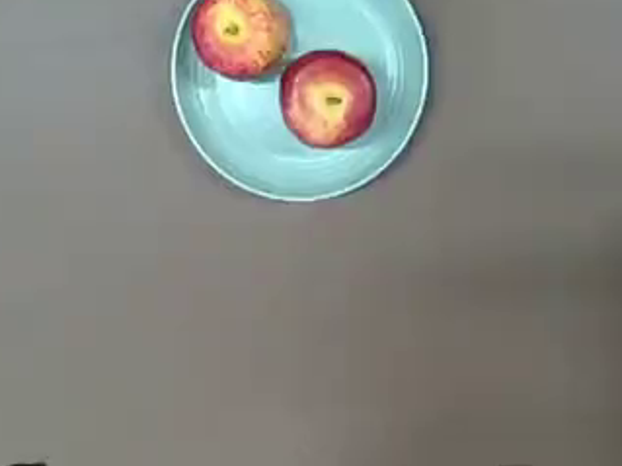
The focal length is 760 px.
Real dimensions only: which is smaller, the apple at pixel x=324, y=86 or the small round pale green plate at pixel x=346, y=6?

The apple

in the photo, does the apple have to go down or up to get to the small round pale green plate at pixel x=346, y=6?

Up

